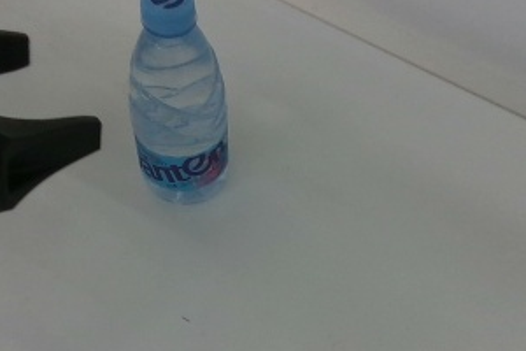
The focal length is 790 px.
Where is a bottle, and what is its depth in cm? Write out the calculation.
Location: (177, 93)
Edge pixels: (130, 92), (223, 92)
Size in pixels = 223 - 130 = 93 px
Actual size ~ 6.2 cm
Distance = focal length * actual size / size in pixels = 790 * 6.2 / 93 = 52.7 cm
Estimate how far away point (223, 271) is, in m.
0.565
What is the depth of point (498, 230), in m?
0.599
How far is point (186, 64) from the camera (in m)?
0.495
